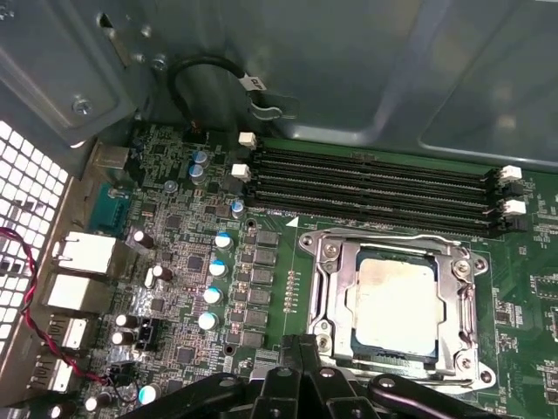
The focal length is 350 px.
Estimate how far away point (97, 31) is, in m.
0.125
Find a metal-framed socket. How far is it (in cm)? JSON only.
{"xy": [327, 279], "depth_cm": 17.9}
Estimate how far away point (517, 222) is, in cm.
17.8
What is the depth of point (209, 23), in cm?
14.5
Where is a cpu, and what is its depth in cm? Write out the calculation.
Position in the image: (392, 301)
Edge pixels: (346, 296), (441, 314)
Apparent size = sqrt((441 - 346)^2 + (314 - 296)^2) = 97 px
Actual size: about 4.9 cm
Depth = focal length * actual size / apparent size = 350 * 4.9 / 97 = 17.7 cm
